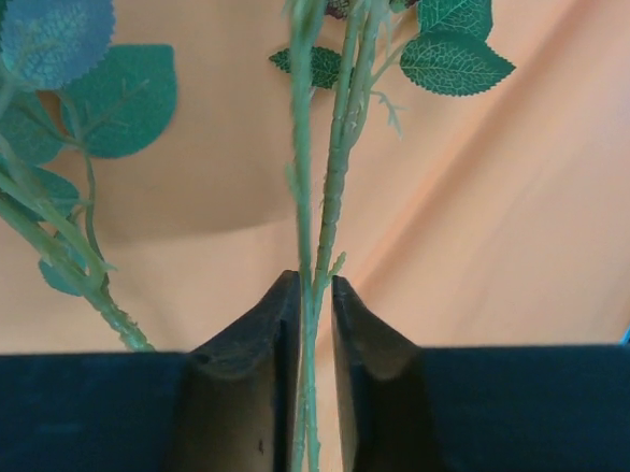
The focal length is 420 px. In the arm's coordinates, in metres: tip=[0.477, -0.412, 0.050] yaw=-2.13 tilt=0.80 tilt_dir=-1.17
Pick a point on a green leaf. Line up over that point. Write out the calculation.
Green leaf: at (447, 63)
Spot straight below the gripper: (278, 259)
Offset right in the picture ~ 0.064 m
Offset up in the picture ~ 0.078 m
Picture right, in the arm's axes = (cos(yaw), sin(yaw)) = (cos(-2.13), sin(-2.13)) = (-0.531, -0.848)
Picture up, in the arm's axes = (-sin(yaw), cos(yaw)) = (0.848, -0.531)
Move = offset right * picture right + offset up * picture up = 0.064 * (-0.531, -0.848) + 0.078 * (0.848, -0.531) = (0.032, -0.096) m
Target = tip + move = (0.477, -0.412) + (0.032, -0.096) = (0.509, -0.508) m
Length of the move = sqrt(0.032**2 + (-0.096)**2) = 0.101 m
Lined up to begin with (within 0.02 m)? 0.101 >= 0.02, so no
